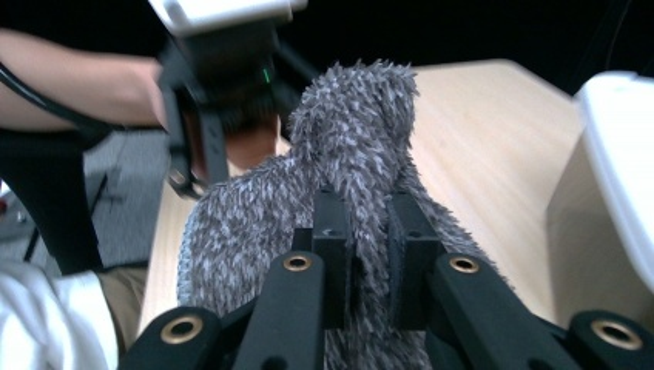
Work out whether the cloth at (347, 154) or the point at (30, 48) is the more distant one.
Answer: The point at (30, 48)
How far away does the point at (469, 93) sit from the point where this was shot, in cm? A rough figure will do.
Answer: 54 centimetres
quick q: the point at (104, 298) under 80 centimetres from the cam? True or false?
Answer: True
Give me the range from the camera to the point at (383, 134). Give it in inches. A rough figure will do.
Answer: 4 inches
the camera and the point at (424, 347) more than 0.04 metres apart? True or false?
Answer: True
